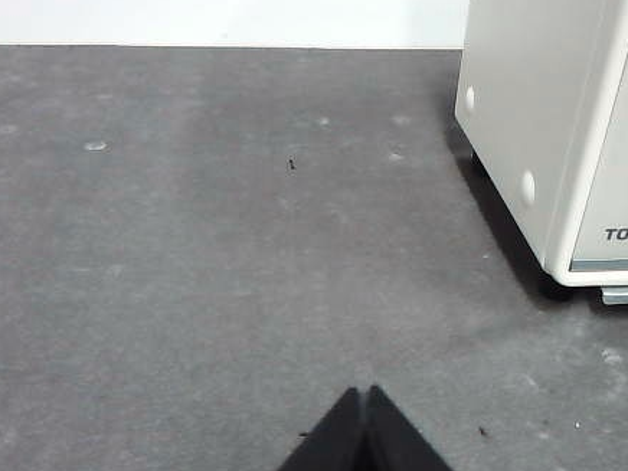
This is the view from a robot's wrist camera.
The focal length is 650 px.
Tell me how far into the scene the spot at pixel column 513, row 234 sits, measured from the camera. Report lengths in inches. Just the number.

15.7

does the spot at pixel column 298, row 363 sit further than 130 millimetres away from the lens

yes

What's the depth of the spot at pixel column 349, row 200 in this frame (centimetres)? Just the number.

43.6

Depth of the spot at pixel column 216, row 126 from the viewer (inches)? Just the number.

21.3

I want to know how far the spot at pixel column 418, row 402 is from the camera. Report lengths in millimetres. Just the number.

282

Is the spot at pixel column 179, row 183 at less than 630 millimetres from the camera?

yes

